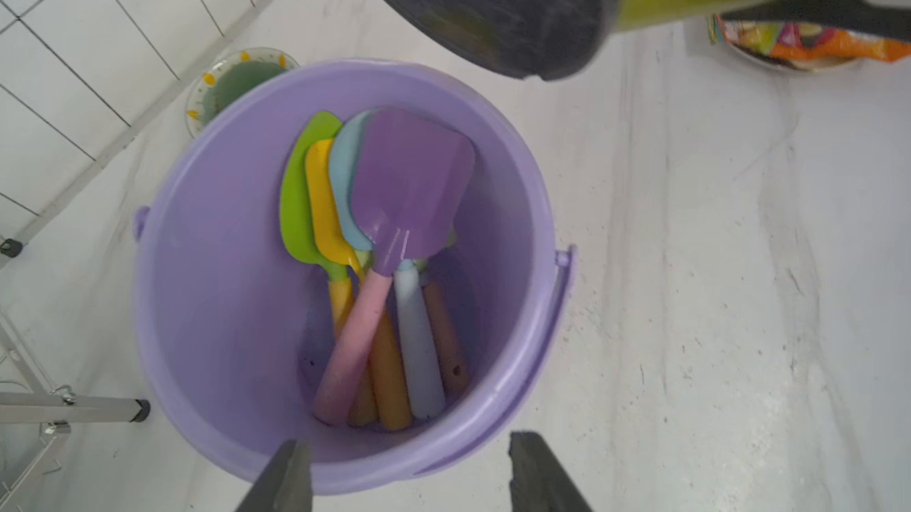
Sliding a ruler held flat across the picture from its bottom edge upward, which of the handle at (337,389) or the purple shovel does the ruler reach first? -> The handle
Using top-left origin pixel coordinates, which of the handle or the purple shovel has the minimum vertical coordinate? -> The purple shovel
